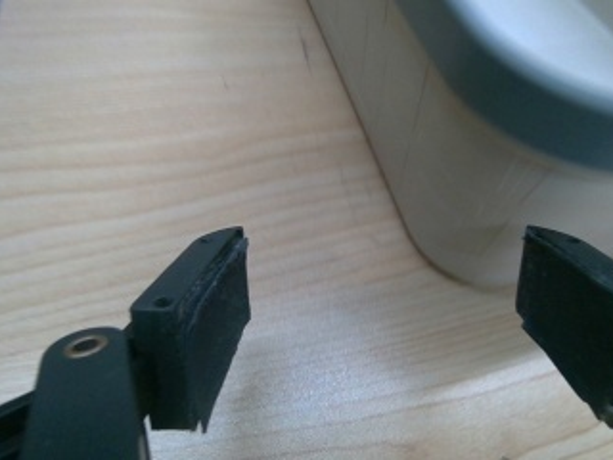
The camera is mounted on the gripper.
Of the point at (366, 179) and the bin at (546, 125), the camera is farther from the point at (366, 179).
